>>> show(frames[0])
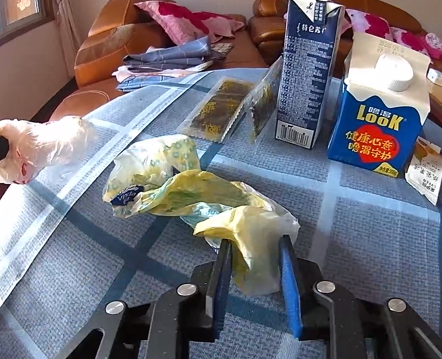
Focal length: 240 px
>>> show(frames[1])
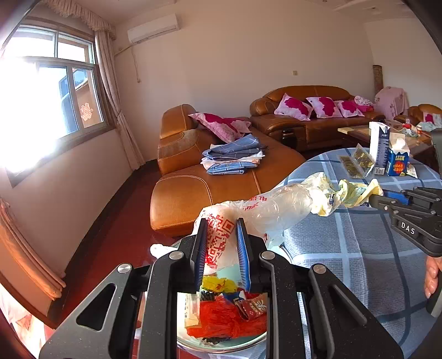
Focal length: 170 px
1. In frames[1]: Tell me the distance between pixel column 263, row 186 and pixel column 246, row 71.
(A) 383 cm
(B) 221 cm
B
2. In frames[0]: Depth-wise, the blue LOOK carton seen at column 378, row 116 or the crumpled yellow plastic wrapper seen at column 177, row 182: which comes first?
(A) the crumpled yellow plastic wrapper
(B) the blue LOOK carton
A
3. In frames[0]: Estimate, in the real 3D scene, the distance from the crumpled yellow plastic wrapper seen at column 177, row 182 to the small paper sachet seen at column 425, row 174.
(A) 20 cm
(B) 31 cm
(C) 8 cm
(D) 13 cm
A
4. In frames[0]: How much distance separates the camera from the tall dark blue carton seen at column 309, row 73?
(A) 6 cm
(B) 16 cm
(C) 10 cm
B
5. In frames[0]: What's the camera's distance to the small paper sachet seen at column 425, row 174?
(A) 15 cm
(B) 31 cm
A
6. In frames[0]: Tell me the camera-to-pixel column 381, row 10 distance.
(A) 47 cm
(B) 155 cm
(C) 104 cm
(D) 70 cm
B
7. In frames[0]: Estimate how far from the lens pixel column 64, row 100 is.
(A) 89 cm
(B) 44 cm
A
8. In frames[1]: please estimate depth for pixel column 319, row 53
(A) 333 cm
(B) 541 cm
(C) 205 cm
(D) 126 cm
C
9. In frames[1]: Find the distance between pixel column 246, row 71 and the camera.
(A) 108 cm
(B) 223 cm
B
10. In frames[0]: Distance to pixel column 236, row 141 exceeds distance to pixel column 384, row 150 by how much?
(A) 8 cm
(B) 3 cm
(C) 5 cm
C
